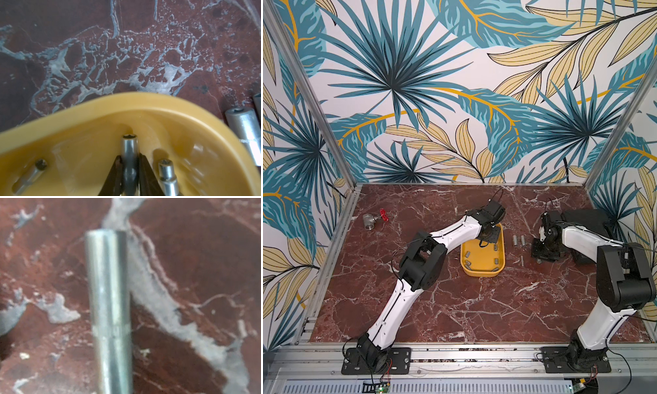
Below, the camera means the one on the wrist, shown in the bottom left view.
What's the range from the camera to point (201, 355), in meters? 0.082 m
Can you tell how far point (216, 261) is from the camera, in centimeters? 7.8 cm
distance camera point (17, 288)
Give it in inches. 3.4 in
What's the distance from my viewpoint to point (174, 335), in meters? 0.083 m
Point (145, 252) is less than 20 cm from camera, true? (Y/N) Y
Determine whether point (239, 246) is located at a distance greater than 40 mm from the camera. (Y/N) Y
